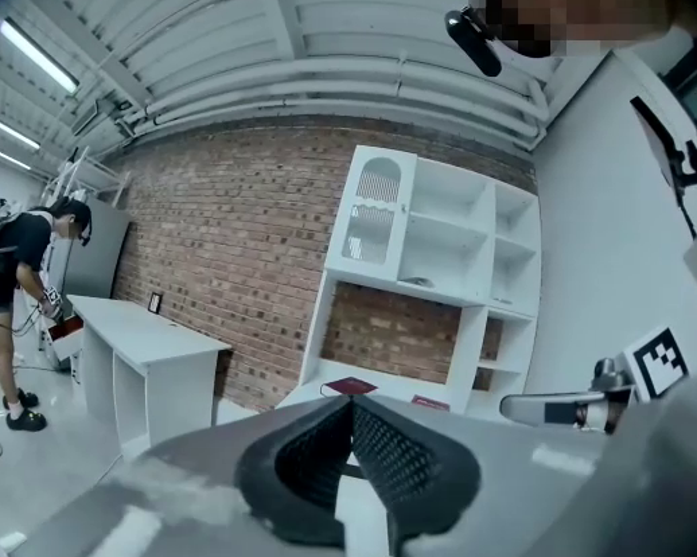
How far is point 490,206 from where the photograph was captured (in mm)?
841

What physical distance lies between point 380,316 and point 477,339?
0.496m

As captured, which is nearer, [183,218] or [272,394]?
[272,394]

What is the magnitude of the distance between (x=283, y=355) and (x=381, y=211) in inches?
36.44

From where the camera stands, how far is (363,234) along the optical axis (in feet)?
2.775

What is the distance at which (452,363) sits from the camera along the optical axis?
36.06 inches

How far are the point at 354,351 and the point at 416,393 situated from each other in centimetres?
39.0

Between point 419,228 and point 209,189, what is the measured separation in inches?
60.27

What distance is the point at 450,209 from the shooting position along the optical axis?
108.2 centimetres

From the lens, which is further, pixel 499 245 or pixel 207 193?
pixel 207 193

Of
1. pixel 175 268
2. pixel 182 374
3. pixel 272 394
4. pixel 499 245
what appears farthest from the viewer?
pixel 175 268

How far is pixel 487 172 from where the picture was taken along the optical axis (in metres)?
1.196

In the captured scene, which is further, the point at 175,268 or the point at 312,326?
the point at 175,268

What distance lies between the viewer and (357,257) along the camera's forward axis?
831mm

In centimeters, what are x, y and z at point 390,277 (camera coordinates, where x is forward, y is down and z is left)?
(79.3, -0.3, -16.8)

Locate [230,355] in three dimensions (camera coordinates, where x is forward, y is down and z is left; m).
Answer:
(1.098, 0.475, 0.732)

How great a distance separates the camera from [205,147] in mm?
1422

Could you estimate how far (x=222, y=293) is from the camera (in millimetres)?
1171

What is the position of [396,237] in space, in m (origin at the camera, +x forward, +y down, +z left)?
(0.820, -0.170, -0.197)

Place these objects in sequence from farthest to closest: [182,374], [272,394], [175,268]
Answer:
[175,268] → [272,394] → [182,374]

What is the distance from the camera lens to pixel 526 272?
0.831 metres

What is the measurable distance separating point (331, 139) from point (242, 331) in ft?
4.749

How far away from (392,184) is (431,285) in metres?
0.490
